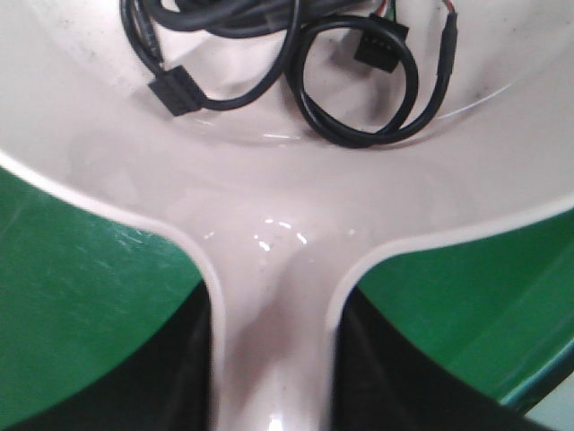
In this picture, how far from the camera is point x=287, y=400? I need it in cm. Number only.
9.2
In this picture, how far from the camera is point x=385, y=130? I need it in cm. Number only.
14.5
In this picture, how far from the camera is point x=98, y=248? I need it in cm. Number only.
19.5
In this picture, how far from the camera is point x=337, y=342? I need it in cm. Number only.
8.6
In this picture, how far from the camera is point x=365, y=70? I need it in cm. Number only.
15.2
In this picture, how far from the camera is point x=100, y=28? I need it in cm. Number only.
15.1
